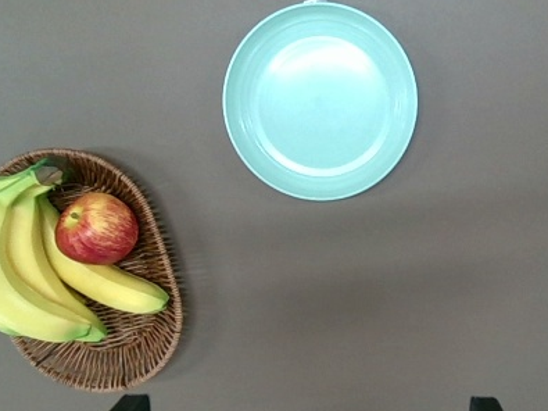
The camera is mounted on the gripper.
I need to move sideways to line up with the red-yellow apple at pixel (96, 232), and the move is 239 millimetres left.
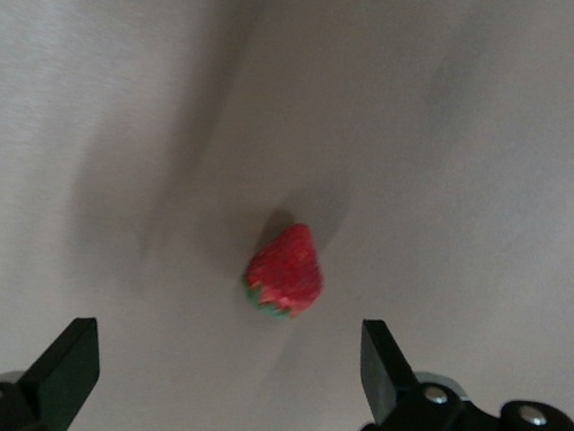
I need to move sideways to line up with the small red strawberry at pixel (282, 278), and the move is 20 millimetres right.
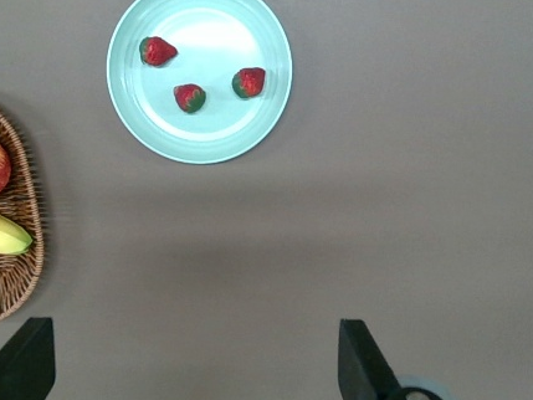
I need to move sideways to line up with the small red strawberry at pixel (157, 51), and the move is 66 millimetres left.
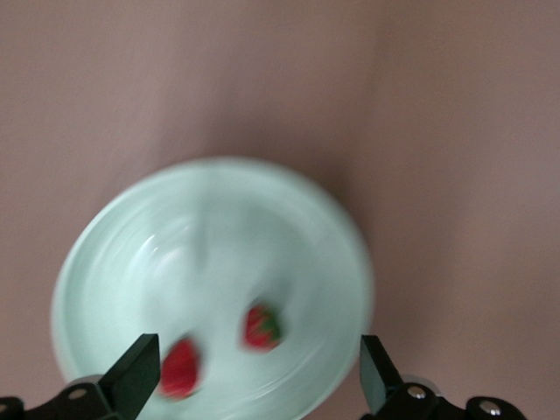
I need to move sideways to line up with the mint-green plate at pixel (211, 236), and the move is 37 millimetres left.
